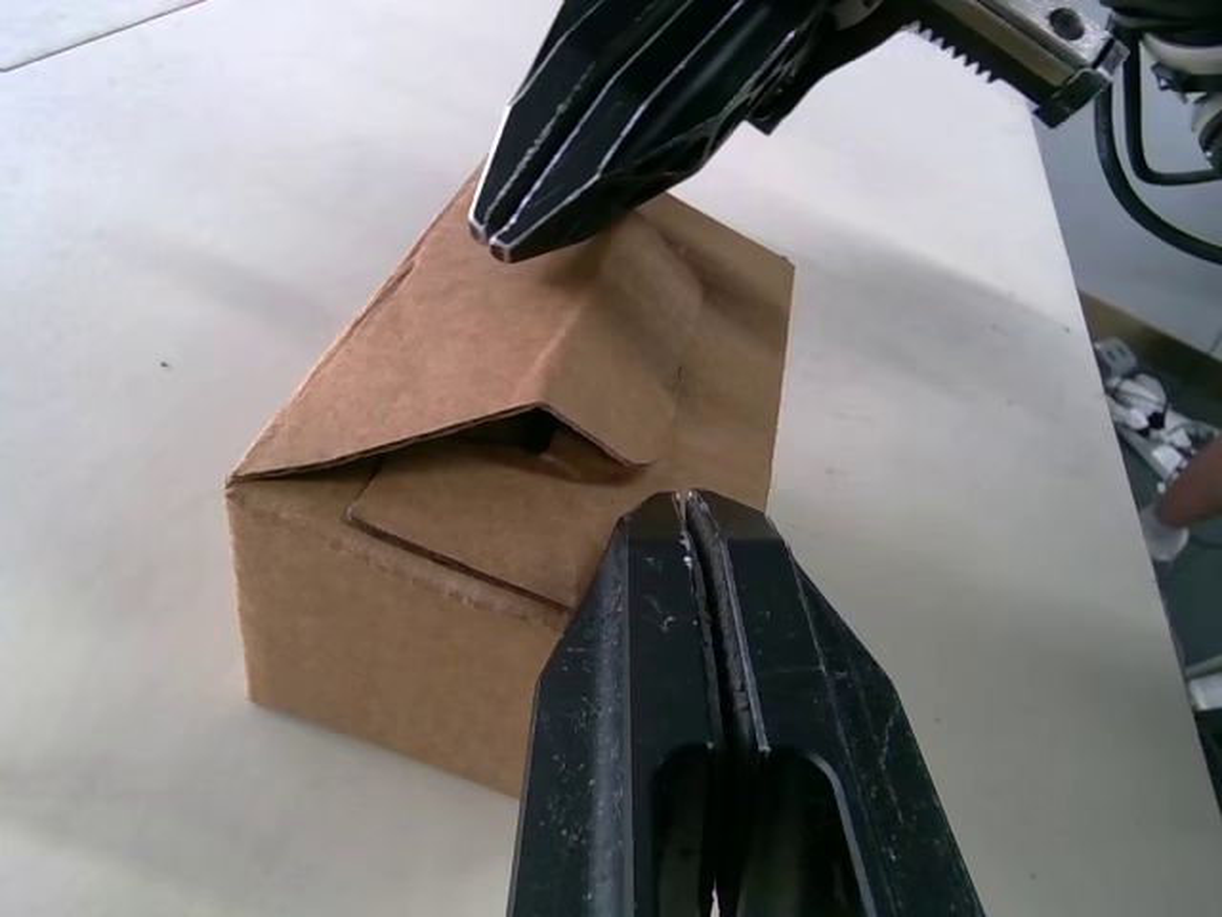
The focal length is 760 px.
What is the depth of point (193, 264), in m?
0.187
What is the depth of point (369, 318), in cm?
10.8
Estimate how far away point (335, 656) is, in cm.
10.6
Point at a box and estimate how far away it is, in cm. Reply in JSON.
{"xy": [430, 497], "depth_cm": 9.5}
